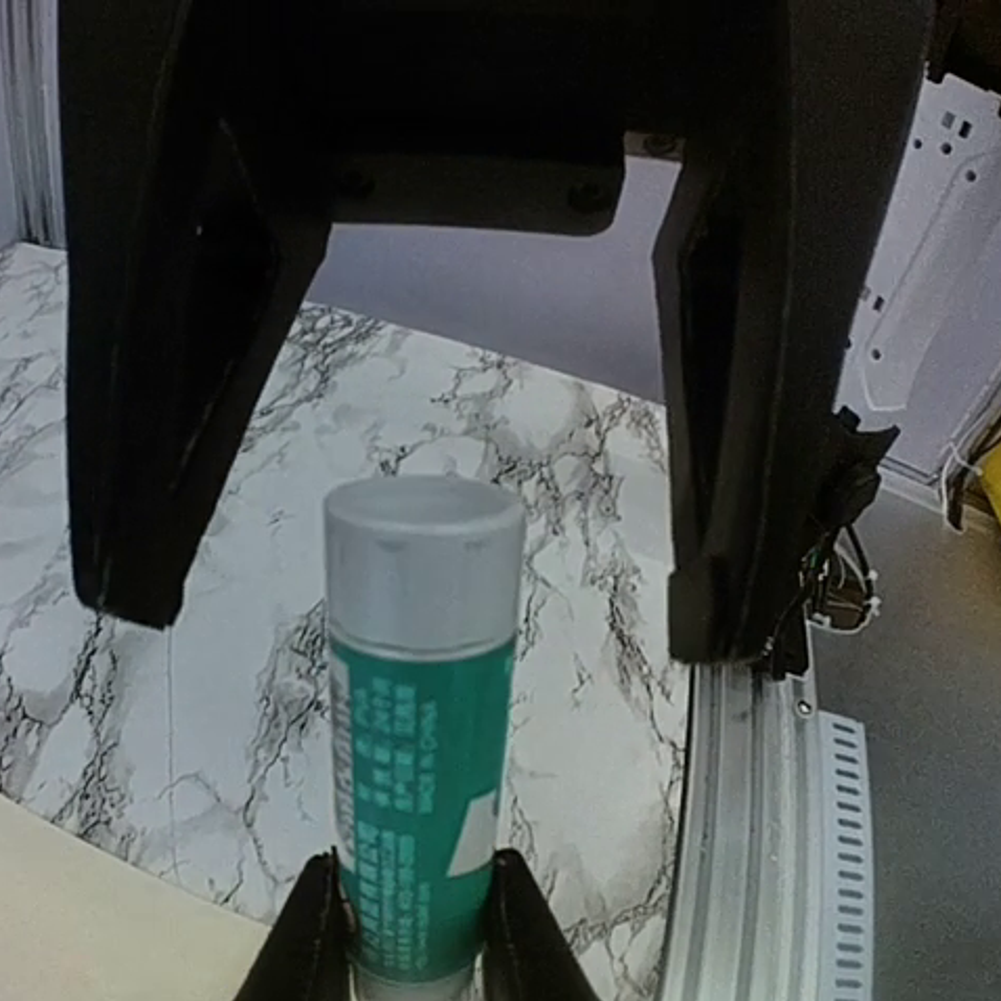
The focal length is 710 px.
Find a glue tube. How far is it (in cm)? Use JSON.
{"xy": [421, 545], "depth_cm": 5.8}
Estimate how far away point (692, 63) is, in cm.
7.4
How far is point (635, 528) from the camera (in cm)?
46.1
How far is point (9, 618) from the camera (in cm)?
34.4
